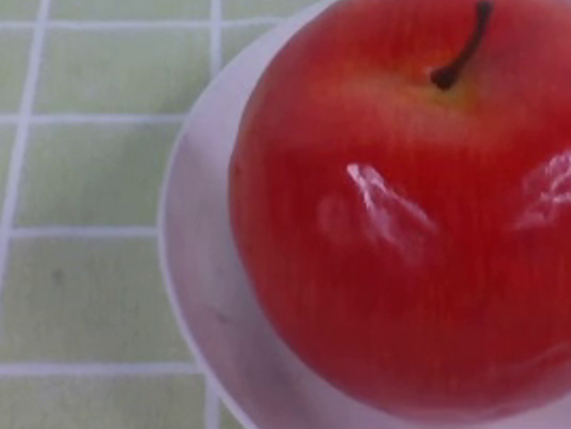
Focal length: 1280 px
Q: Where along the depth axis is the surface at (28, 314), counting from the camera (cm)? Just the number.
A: 27.8
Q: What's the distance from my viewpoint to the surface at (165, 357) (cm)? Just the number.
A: 27.0
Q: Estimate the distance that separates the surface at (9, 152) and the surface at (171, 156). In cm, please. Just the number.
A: 4.8
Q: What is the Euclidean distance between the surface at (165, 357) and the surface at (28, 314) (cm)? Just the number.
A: 3.2
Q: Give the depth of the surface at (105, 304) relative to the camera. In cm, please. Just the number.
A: 28.0
